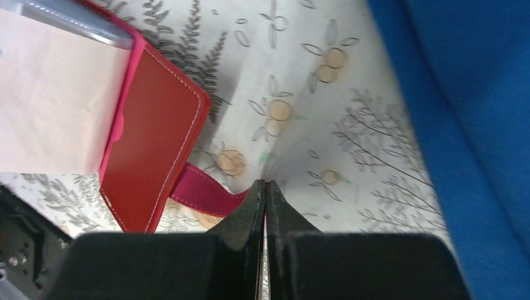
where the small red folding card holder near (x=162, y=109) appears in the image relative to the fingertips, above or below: above
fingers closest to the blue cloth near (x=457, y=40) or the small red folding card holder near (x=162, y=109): small red folding card holder
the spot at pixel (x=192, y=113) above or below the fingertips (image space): above
